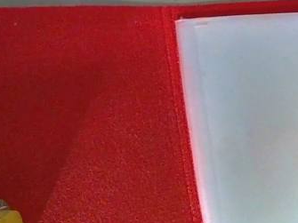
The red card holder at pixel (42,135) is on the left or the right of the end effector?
I'd say left.
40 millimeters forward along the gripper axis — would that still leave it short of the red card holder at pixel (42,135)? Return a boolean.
False
